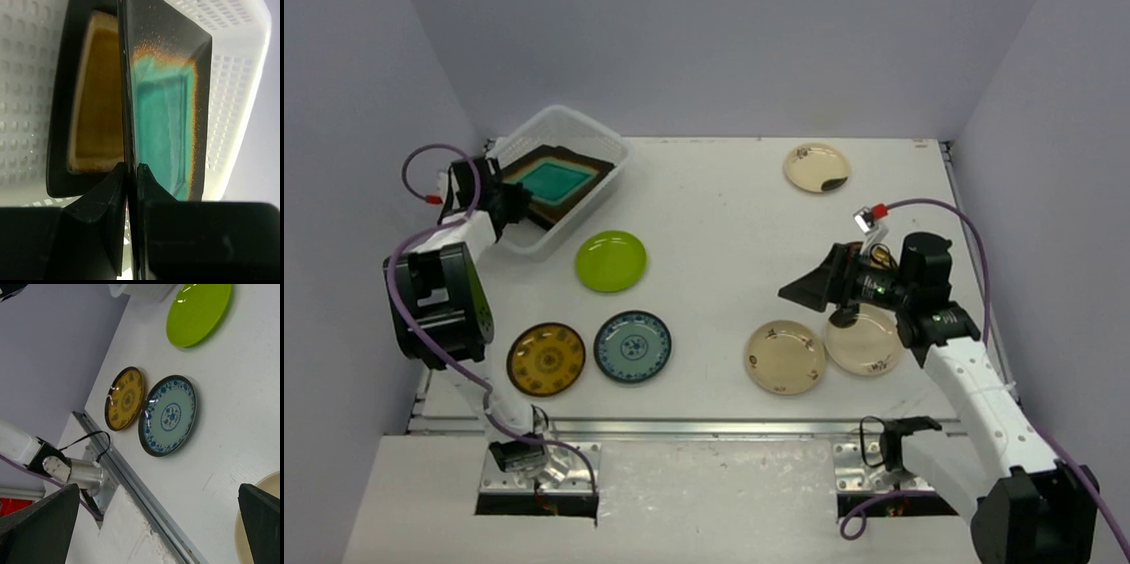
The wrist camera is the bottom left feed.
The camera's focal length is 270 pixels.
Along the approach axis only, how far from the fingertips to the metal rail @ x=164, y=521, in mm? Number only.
124
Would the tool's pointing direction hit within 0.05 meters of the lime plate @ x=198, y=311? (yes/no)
no
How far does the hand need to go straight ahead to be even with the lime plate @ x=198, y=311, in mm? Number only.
420
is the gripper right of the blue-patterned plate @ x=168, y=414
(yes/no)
no
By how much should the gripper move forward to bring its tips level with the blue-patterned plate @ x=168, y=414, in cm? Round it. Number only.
29
